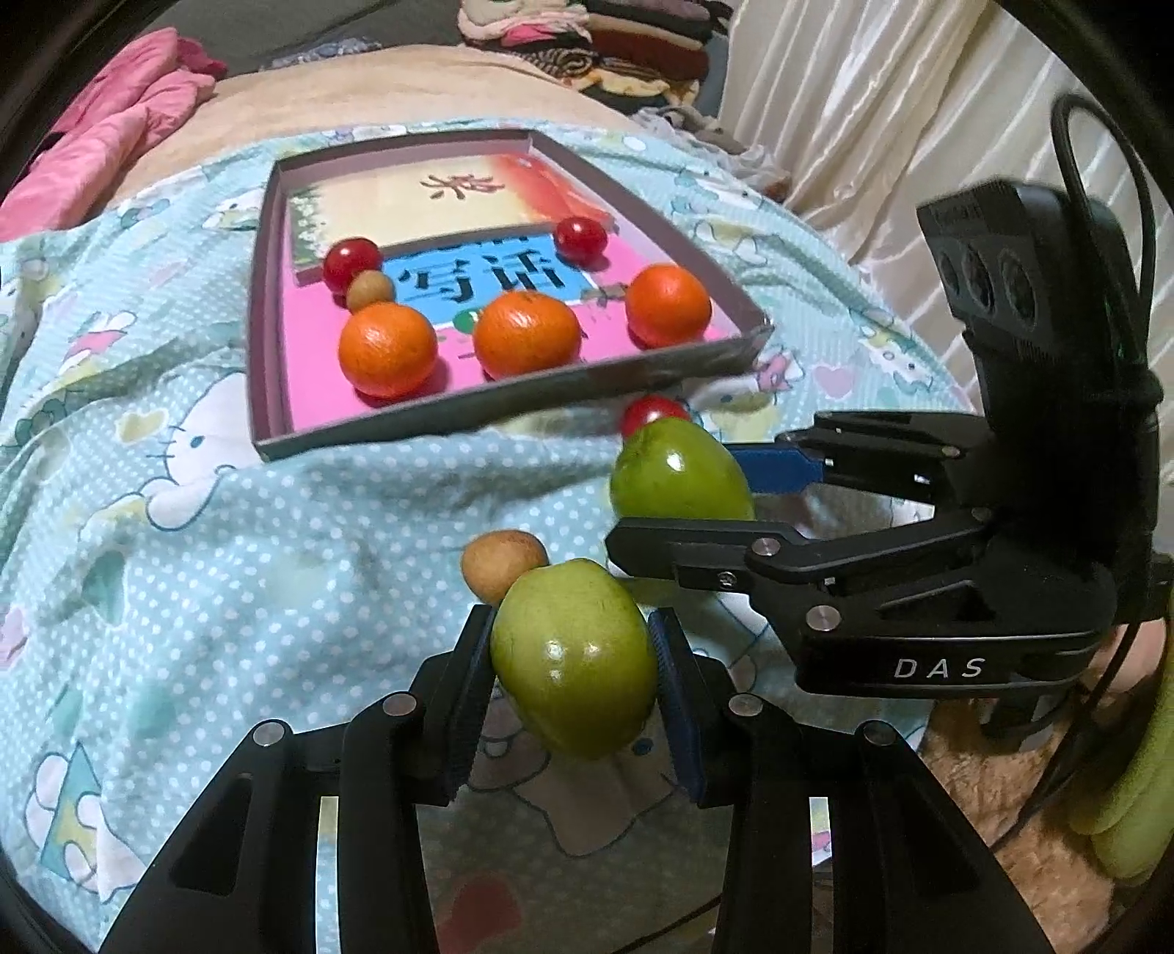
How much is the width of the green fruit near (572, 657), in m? The width across the green fruit near (572, 657) works out to 0.036 meters.
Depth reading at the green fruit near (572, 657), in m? The distance between the lens and the green fruit near (572, 657) is 0.092 meters.
